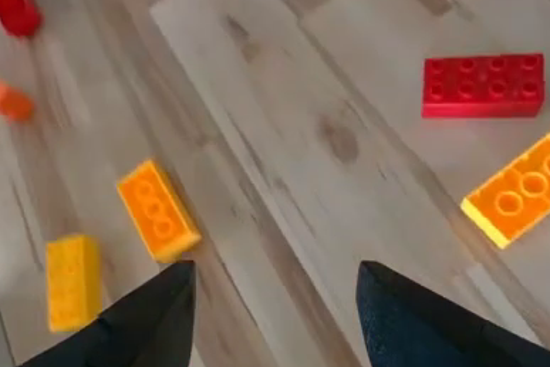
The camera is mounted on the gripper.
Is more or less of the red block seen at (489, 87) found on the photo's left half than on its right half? less
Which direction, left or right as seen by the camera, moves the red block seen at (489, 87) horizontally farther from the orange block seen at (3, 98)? right
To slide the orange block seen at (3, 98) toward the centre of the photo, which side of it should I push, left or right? left
